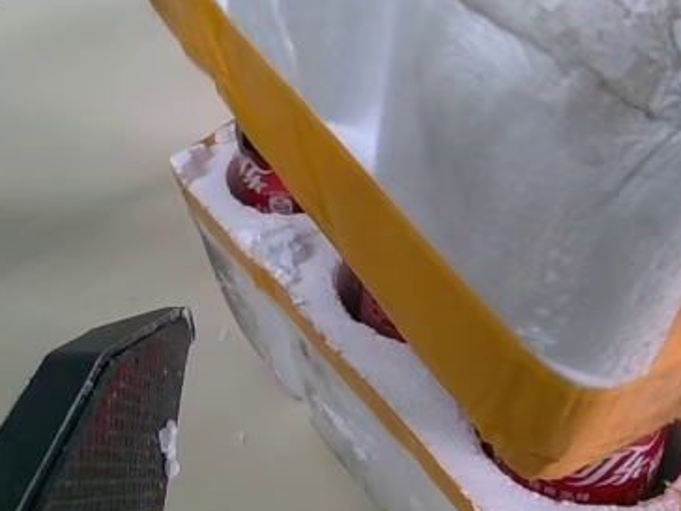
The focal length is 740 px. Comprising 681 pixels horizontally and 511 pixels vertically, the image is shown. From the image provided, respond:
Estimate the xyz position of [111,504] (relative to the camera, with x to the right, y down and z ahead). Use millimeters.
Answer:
(-23, 25, 72)

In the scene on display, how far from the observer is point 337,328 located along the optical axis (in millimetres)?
252

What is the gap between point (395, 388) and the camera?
23.0 centimetres

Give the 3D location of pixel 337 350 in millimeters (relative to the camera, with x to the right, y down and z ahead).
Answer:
(-1, 32, 245)

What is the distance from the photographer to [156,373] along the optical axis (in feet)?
0.286

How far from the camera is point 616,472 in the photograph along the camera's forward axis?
0.642 feet

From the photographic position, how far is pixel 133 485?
0.079 meters

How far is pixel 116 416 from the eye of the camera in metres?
0.075

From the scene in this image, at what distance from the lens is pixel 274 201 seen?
0.308 metres

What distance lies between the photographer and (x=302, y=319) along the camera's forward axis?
0.262 metres

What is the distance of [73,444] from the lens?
0.065 m

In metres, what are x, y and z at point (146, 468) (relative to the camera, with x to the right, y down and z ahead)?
(-0.022, 0.025, 0.084)
